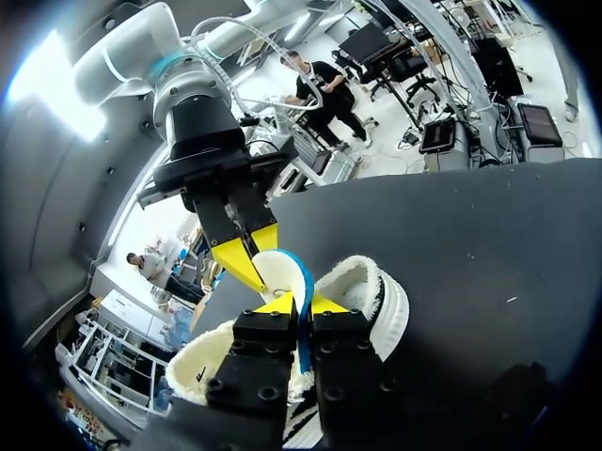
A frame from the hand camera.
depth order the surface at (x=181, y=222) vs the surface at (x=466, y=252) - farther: surface at (x=181, y=222)
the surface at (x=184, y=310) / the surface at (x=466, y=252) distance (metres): 2.91
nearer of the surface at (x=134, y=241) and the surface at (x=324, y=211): surface at (x=324, y=211)
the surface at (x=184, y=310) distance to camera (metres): 2.14
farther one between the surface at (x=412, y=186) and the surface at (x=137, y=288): surface at (x=137, y=288)
